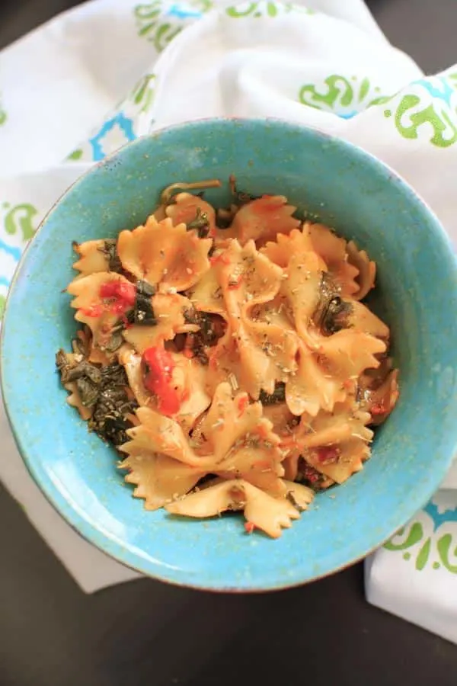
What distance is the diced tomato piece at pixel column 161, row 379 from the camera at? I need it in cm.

32.6

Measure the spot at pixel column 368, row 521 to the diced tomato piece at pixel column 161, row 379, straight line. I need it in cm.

7.8

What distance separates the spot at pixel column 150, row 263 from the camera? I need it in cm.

34.4

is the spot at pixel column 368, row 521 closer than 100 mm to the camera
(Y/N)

N

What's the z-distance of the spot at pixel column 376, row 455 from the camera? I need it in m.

0.329

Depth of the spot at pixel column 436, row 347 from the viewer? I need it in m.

0.323

